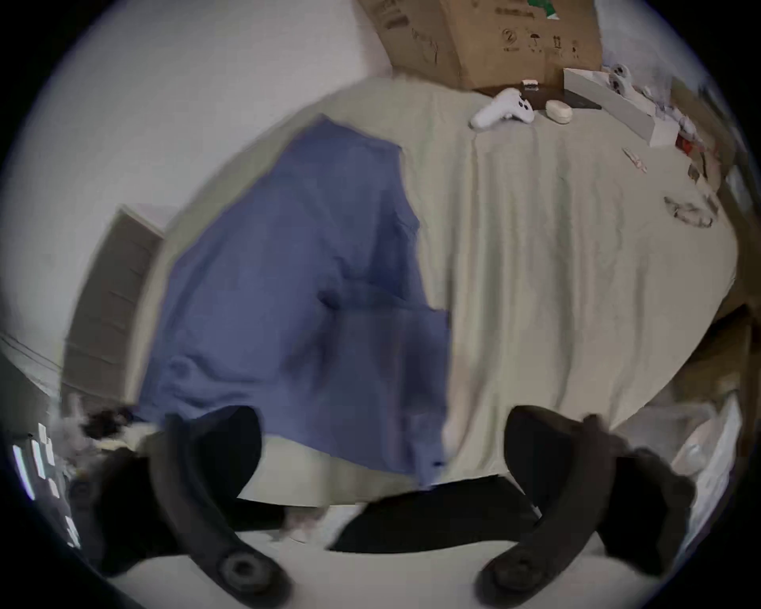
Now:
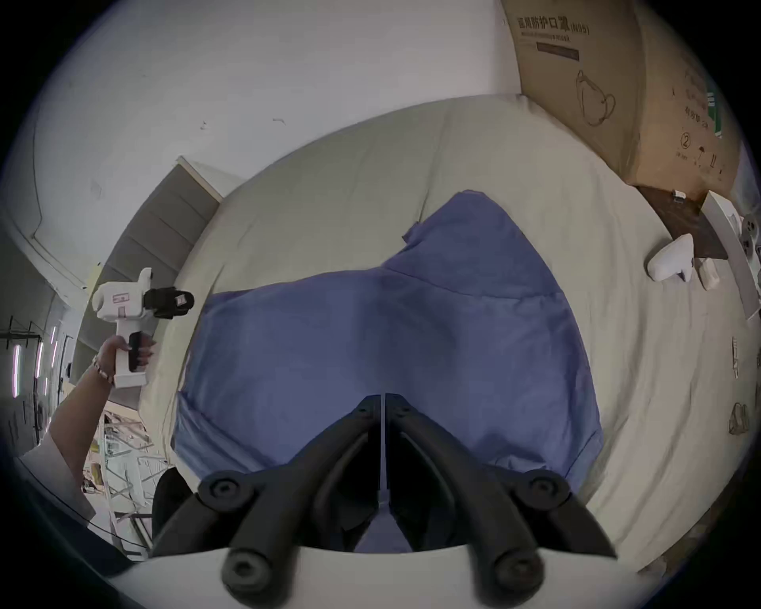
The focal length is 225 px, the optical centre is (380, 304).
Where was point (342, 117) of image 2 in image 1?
[248, 131]
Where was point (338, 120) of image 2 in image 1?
[245, 135]
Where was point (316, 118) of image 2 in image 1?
[227, 138]
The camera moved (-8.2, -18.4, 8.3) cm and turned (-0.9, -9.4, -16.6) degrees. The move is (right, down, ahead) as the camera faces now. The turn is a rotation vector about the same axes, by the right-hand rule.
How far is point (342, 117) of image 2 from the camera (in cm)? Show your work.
In image 1: (248, 131)
Lens distortion: too large to triangulate
Depth by eye ≈ 66.7 cm
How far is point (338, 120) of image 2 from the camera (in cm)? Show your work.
In image 1: (245, 135)
Lens distortion: too large to triangulate
Depth by eye ≈ 68.1 cm
